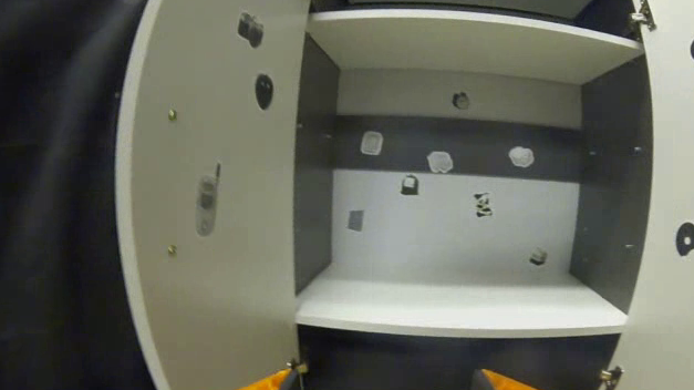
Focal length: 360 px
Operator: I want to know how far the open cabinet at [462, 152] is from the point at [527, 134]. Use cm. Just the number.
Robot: 13.5
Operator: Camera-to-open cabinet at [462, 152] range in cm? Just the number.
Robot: 62.5
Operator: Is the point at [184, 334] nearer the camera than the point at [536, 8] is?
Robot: yes
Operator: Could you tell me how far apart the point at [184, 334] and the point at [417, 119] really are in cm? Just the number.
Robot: 55.9
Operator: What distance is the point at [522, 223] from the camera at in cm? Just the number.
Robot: 60.6
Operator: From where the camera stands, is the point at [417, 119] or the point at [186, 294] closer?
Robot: point at [186, 294]
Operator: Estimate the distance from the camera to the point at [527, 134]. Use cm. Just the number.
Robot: 59.6
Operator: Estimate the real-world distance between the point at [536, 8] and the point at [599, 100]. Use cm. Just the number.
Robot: 25.5
